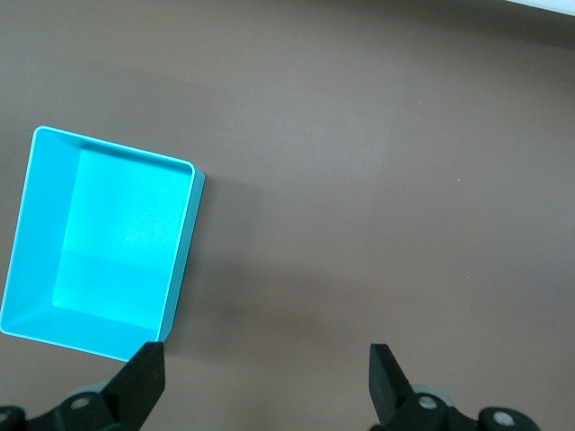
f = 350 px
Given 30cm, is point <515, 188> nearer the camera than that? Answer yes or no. no
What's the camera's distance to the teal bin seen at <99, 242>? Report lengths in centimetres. Approximately 60.9cm.
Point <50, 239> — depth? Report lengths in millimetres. Close to 572mm.
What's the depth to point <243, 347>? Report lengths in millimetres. The depth is 632mm.
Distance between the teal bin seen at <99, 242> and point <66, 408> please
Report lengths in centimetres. Looks like 57.5cm.
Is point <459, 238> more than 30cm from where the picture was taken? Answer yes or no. yes
